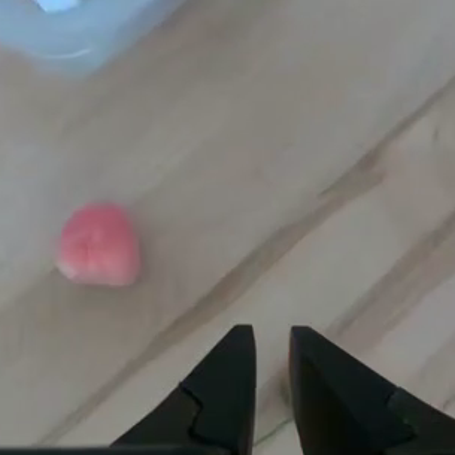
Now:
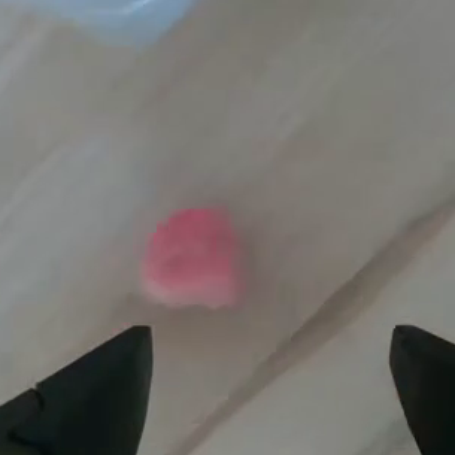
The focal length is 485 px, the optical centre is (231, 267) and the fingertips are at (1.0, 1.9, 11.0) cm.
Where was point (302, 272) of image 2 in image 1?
[190, 263]
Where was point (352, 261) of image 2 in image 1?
[230, 258]
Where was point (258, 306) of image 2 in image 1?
[154, 288]
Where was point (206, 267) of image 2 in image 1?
[110, 254]
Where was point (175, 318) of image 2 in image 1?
[83, 294]
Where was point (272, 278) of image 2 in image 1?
[166, 266]
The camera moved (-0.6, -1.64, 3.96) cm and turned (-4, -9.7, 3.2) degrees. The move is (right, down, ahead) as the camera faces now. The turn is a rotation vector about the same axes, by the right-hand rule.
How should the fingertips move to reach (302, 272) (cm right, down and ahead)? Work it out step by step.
Match in image 1: (190, 263)
Lens distortion: small
With the camera's turn undone = (190, 263) rotated by (4, 9.7, -3.2) degrees = (271, 229)
Shift in y = 229 - 272 = -43 px
Pixels from centre = 229 - 267 = -38 px
Depth = (focal length * move down - pixels from centre * move ahead) / shift = (485 * (-1.64) - (-38) * 3.96) / (-43) = (-795.4 - (-150.48)) / (-43) = -644.92 / (-43) = 15.0 cm
Right of the camera = (x - centre x) * depth / focal length = (302 - 231) * 15.0 / 485 = 2.2 cm
Down from the camera = (y - centre y) * depth / focal length = (272 - 267) * 15.0 / 485 = 0.2 cm
Offset = (right, down, depth) - fingertips = (2.2, 0.2, 15.0) - (1.0, 1.9, 11.0) = (1.2, -1.7, 4.0) cm
Between the fingers? no
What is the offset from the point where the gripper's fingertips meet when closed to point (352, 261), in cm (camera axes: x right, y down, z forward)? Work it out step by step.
Match in image 1: (230, 258)
Lens distortion: small
With the camera's turn undone = (230, 258) rotated by (4, 9.7, -3.2) degrees = (312, 221)
Shift in x = 312 - 352 = -40 px
Pixels from centre = 312 - 231 = 81 px
Depth = (focal length * move right - pixels from centre * move ahead) / shift = (485 * (-0.6) - 81 * 3.96) / (-40) = (-291 - 320.76) / (-40) = -611.76 / (-40) = 15.3 cm
Right of the camera = (x - centre x) * depth / focal length = (352 - 231) * 15.3 / 485 = 3.8 cm
Down from the camera = (y - centre y) * depth / focal length = (261 - 267) * 15.3 / 485 = -0.2 cm
Offset = (right, down, depth) - fingertips = (3.8, -0.2, 15.3) - (1.0, 1.9, 11.0) = (2.8, -2.1, 4.3) cm
Between the fingers? no
